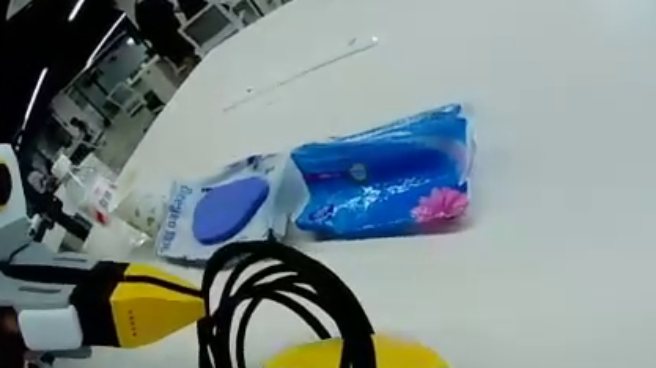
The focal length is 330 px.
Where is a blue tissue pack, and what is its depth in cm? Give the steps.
Position in the image: (387, 175)
Opposite edges: (377, 127), (388, 235)
Span in the image = sqrt((388 - 377)^2 + (235 - 127)^2) = 109 px
Real span ≈ 7.9 cm
Depth = focal length * real span / span in the image = 330 * 7.9 / 109 = 23.9 cm
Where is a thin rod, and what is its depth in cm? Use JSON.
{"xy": [301, 69], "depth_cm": 47.9}
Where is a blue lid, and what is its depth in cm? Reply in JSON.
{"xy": [222, 211], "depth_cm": 32.1}
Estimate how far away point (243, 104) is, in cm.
51.3
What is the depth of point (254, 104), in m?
0.485
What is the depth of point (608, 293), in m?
0.128
